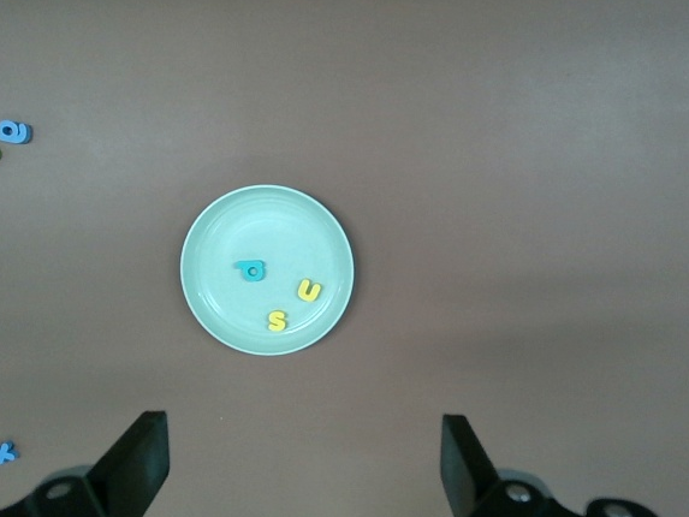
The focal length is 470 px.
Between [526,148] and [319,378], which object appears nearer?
[526,148]

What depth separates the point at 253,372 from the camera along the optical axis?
57.9 centimetres

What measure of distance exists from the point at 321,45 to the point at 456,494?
0.51 meters

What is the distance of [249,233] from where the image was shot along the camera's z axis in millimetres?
548

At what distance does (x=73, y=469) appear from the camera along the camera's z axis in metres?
0.59

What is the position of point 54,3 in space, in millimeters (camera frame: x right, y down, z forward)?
(-326, -288, 513)

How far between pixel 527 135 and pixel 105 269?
0.53m

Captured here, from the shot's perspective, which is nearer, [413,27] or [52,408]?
[413,27]

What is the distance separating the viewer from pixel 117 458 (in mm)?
119

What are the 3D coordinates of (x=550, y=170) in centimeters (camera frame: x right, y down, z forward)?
(24.3, -10.5, 55.0)

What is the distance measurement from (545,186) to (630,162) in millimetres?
105

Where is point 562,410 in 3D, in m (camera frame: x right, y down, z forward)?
(0.277, 0.194, 0.593)

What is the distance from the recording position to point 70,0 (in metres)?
0.51

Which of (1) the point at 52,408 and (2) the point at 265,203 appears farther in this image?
(1) the point at 52,408

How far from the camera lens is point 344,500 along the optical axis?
1.988 ft

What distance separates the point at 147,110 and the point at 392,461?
1.723ft

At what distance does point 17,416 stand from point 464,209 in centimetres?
61.6

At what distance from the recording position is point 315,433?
1.942 feet

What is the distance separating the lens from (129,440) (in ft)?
0.42

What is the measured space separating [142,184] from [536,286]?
489mm

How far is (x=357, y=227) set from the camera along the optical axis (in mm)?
555
